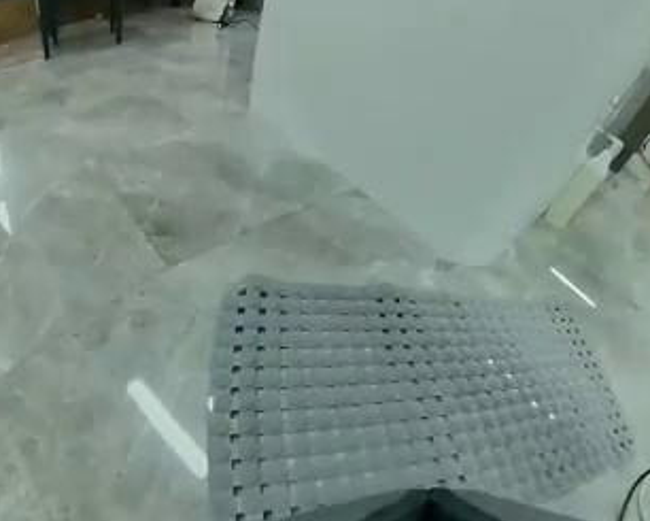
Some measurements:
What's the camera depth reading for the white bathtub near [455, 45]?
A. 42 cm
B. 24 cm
A.
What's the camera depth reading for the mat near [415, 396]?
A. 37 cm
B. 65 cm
A.
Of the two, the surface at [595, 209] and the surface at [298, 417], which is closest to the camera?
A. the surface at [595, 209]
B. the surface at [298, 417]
B.
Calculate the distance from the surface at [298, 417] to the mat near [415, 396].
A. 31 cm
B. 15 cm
B.
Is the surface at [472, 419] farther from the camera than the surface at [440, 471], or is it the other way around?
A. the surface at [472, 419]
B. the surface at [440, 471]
A.
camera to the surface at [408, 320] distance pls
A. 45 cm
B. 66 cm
A.
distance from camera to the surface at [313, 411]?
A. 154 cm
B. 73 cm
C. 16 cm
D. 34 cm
D.
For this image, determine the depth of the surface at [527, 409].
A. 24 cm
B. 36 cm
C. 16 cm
B.
